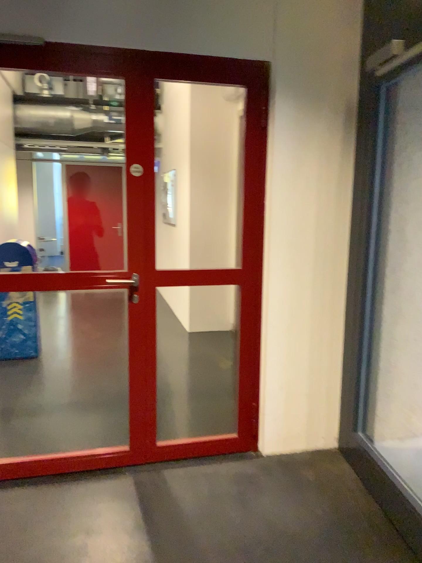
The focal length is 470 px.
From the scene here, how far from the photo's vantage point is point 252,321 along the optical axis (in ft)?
8.75

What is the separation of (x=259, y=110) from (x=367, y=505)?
6.82 feet

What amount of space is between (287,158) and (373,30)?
2.31 feet

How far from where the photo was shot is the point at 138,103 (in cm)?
233

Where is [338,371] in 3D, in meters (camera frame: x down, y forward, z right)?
(0.54, 2.78, 0.75)

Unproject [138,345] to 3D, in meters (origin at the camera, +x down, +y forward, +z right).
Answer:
(0.35, 2.51, -0.39)

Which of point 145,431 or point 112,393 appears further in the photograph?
point 112,393

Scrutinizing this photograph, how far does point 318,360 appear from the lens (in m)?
2.74

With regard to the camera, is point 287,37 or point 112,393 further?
point 112,393

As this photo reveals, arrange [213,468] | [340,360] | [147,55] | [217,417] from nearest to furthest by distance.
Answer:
1. [147,55]
2. [213,468]
3. [340,360]
4. [217,417]

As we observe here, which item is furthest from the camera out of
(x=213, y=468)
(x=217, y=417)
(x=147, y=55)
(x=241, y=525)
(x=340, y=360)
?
(x=217, y=417)

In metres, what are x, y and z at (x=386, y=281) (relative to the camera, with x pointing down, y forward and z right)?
(0.01, 2.71, 1.01)

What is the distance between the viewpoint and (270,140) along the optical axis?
2.50 m

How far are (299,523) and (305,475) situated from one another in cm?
42

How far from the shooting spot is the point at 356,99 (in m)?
2.47

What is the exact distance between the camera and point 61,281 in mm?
2359

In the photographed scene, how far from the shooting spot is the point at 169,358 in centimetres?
396

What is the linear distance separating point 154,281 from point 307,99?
4.16ft

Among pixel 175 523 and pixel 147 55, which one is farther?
pixel 147 55

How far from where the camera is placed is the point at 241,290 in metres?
2.66

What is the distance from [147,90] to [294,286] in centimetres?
129

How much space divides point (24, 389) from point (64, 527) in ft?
5.81

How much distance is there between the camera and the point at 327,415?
2818 millimetres
